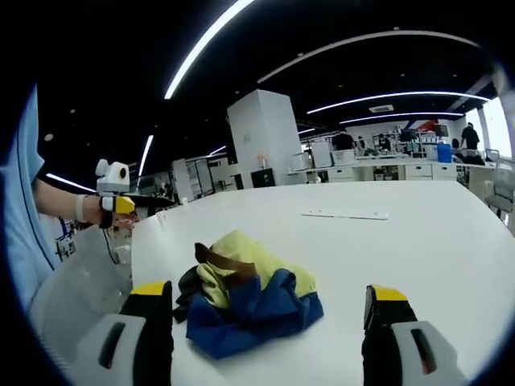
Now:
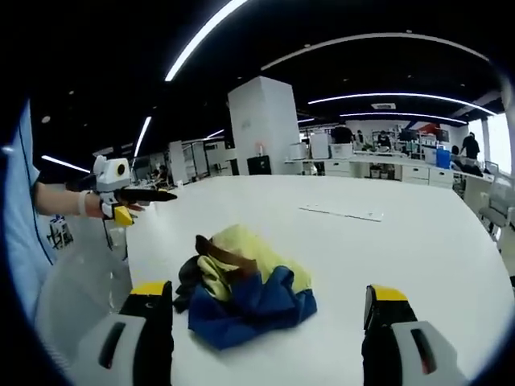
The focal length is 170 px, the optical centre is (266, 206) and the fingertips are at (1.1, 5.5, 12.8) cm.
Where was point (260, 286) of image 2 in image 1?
[258, 290]
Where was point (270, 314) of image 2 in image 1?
[269, 318]
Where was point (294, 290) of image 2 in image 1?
[297, 294]
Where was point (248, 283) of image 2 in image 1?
[245, 287]
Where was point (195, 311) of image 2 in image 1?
[193, 320]
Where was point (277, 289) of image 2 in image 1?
[276, 292]
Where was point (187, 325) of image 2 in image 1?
[185, 333]
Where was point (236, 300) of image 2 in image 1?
[233, 306]
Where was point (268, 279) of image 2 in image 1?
[268, 283]
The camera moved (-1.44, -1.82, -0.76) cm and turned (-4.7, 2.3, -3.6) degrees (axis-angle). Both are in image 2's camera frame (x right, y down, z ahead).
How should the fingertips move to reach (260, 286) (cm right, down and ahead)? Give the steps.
Match in image 1: (258, 290)
Lens distortion: small
Without the rotation = (258, 290) rotated by (4.7, -2.3, 3.6) degrees = (247, 273)
Shift in x = 247 - 260 = -13 px
Pixels from centre = 247 - 266 = -19 px
Depth = (focal length · move right - pixels from centre · move ahead) / shift = (170 · (-1.44) - (-19) · (-0.76)) / (-13) = (-244.8 - 14.44) / (-13) = -259.24 / (-13) = 19.9 cm
Right of the camera ≈ -0.8 cm
Down from the camera ≈ 10.1 cm
Offset = (right, down, depth) - fingertips = (-0.8, 10.1, 19.9) - (1.1, 5.5, 12.8) = (-1.9, 4.6, 7.1) cm
Would closing now pinch that exact spot? no
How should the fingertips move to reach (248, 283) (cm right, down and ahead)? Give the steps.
Match in image 1: (245, 287)
Lens distortion: small
Without the rotation = (245, 287) rotated by (4.7, -2.3, 3.6) degrees = (234, 269)
Shift in x = 234 - 248 = -14 px
Pixels from centre = 234 - 266 = -32 px
Depth = (focal length · move right - pixels from centre · move ahead) / shift = (170 · (-1.44) - (-32) · (-0.76)) / (-14) = (-244.8 - 24.32) / (-14) = -269.12 / (-14) = 19.2 cm
Right of the camera ≈ -2.2 cm
Down from the camera ≈ 9.4 cm
Offset = (right, down, depth) - fingertips = (-2.2, 9.4, 19.2) - (1.1, 5.5, 12.8) = (-3.3, 3.9, 6.4) cm
Would closing now pinch that exact spot? no
